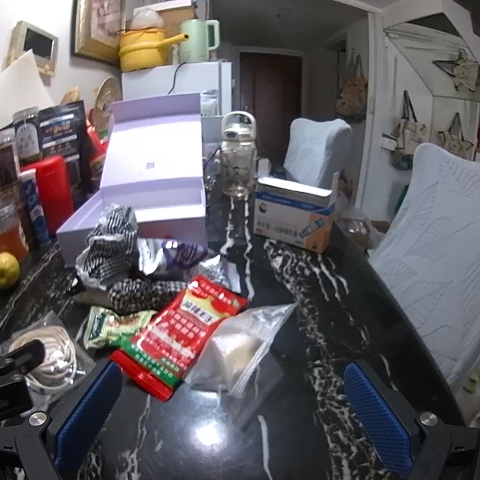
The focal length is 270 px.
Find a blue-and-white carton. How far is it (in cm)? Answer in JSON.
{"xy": [296, 214], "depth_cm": 37.3}
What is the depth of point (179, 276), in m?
0.295
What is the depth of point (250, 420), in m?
0.179
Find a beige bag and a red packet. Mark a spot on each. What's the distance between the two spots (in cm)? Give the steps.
Beige bag: at (239, 350), depth ≈ 18.8 cm
Red packet: at (186, 332), depth ≈ 23.1 cm
Offset across the image ≈ 4.5 cm
Depth offset = 23.1 - 18.8 = 4.3 cm
Straight-line distance = √(offset across the image² + depth offset²) = √(4.5² + 4.3²) = 6.2 cm
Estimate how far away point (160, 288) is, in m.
0.269
